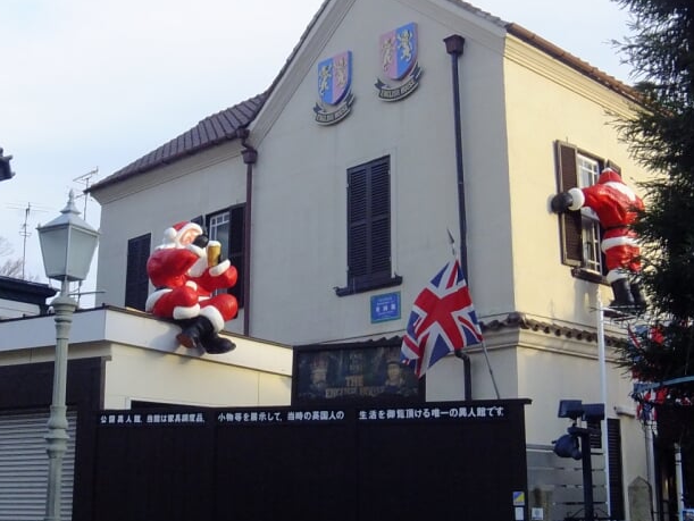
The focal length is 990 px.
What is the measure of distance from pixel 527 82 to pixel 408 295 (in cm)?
383

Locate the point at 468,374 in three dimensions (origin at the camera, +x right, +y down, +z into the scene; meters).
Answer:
(1.76, 1.64, 14.20)

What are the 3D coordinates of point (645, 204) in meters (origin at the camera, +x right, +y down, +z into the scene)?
(5.09, -0.94, 16.73)

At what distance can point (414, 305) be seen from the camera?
1344 centimetres

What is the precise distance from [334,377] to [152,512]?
3483 millimetres

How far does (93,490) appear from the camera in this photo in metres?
13.1

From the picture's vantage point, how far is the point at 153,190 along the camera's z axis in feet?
67.8

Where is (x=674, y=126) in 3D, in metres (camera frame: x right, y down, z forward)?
(3.56, -1.46, 10.71)

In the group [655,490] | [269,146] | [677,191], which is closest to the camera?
[677,191]

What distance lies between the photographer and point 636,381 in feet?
39.2

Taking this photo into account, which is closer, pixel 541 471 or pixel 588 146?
pixel 541 471

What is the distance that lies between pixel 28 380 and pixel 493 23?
8.61 m

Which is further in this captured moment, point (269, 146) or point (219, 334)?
point (269, 146)

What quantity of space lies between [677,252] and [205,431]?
602 centimetres

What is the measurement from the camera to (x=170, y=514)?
487 inches

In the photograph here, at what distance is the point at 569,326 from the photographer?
14950mm

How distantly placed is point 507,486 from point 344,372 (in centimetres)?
507

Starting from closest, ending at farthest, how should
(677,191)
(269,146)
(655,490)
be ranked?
(677,191) < (655,490) < (269,146)

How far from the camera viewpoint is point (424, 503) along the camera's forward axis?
1044cm

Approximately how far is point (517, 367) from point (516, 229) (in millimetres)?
2009

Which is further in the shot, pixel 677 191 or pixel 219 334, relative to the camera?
pixel 219 334

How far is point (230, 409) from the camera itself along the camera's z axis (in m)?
12.2

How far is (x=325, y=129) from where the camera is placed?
57.0 feet
